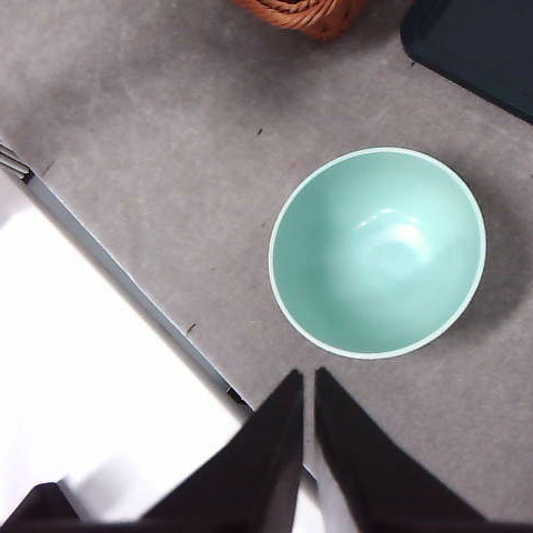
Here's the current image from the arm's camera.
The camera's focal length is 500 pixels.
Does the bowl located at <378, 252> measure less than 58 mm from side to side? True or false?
False.

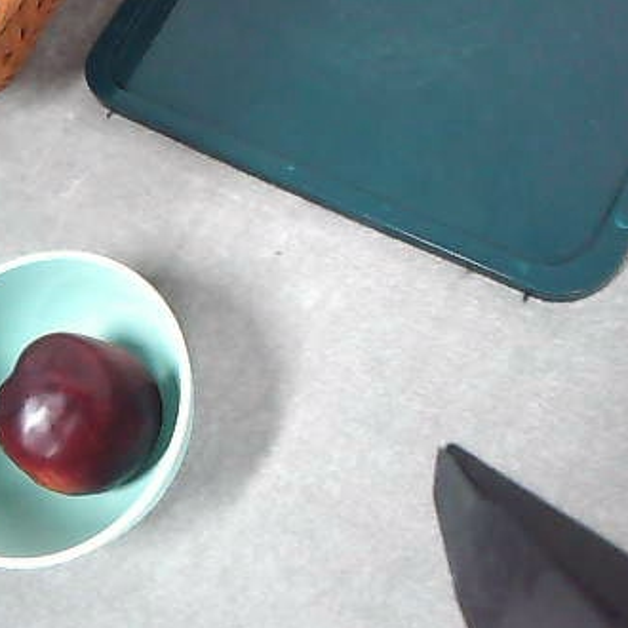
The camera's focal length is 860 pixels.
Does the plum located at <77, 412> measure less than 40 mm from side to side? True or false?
False.

